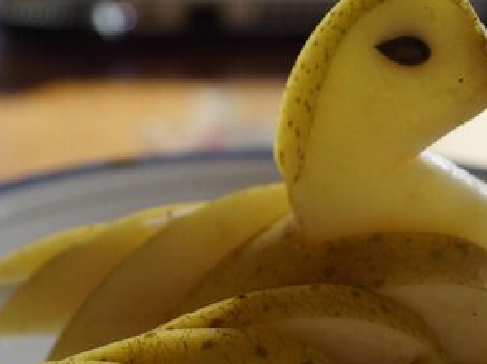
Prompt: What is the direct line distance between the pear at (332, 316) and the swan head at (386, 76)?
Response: 4.2 cm

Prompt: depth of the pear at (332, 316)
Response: 31.0 cm

